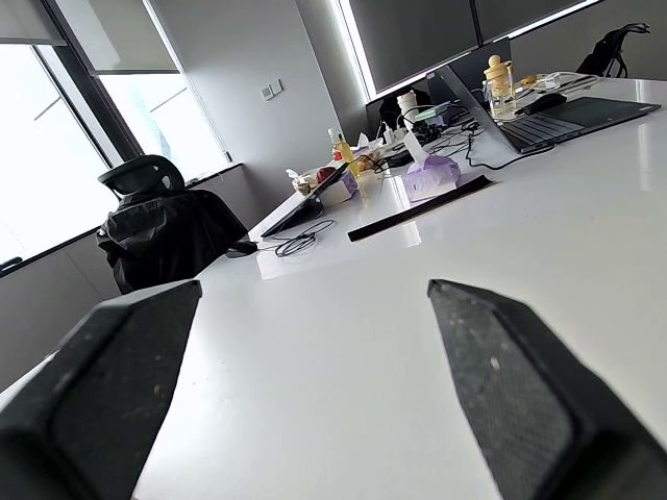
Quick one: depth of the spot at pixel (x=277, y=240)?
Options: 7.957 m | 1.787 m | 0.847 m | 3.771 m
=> 0.847 m
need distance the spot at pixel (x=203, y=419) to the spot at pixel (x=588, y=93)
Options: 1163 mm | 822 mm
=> 1163 mm
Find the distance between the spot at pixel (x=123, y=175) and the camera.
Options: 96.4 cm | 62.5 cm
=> 96.4 cm
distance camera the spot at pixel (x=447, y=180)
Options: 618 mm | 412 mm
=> 618 mm
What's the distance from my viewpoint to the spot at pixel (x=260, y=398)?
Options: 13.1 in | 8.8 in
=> 13.1 in
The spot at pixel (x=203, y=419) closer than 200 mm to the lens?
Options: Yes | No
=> No
